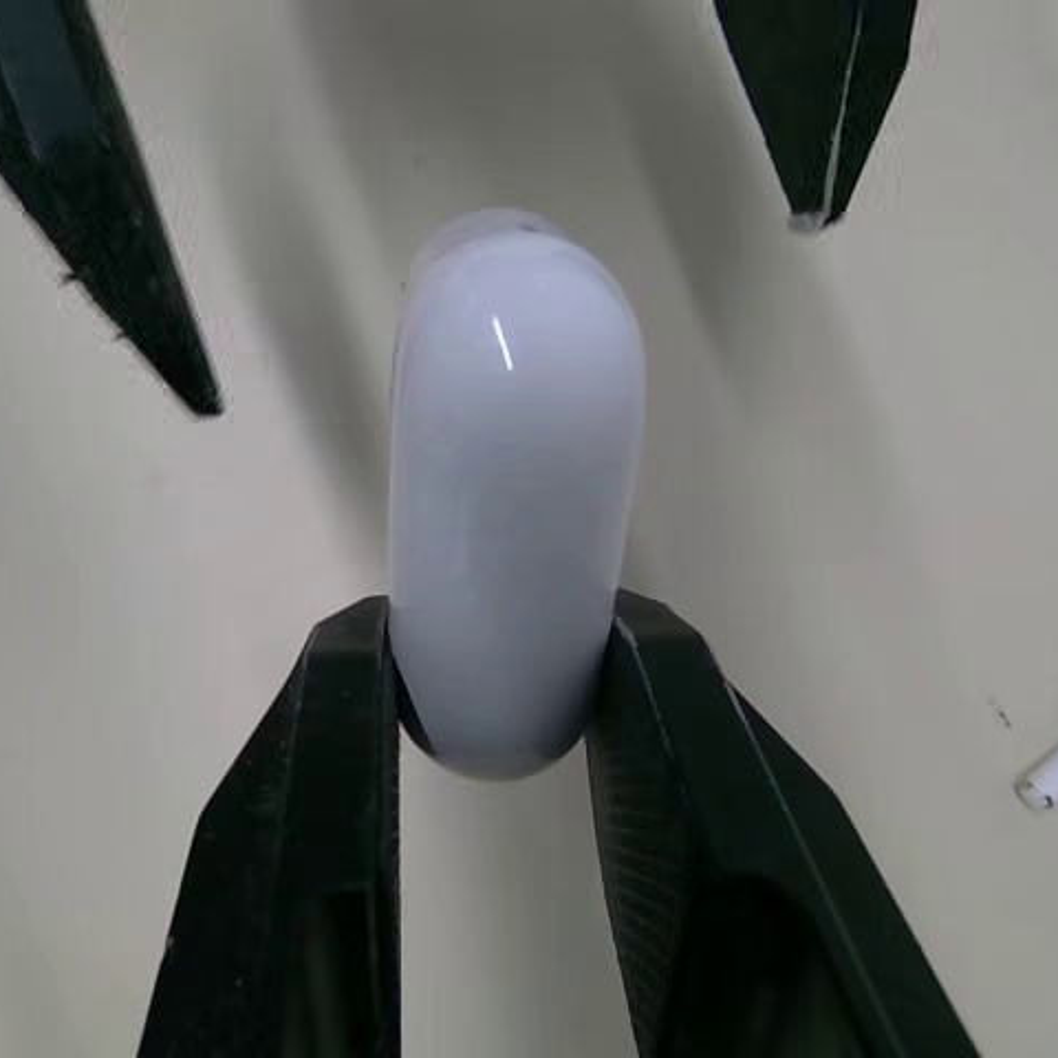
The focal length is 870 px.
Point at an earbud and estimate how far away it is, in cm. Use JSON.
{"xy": [521, 351], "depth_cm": 6.8}
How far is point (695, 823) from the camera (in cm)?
6.3
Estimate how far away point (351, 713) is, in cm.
7.0
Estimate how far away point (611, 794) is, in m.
0.078
